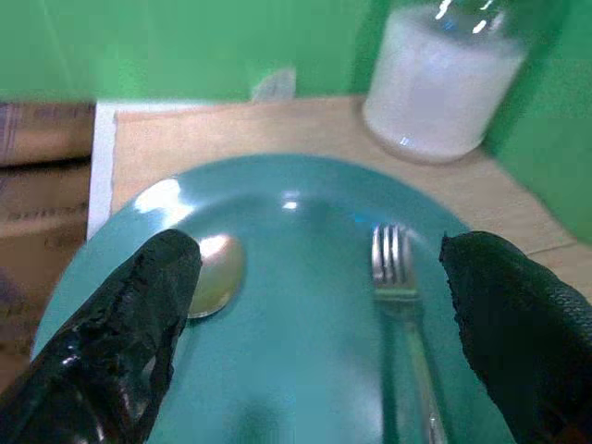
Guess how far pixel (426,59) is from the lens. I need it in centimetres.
Estimated at 26.4 centimetres.

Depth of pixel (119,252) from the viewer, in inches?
7.6 inches from the camera.

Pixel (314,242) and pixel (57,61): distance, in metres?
I get 0.260 metres.

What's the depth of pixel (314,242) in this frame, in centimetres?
It's about 23.1 centimetres away.

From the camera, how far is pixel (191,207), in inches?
Close to 8.7 inches.

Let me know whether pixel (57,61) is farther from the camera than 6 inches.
yes

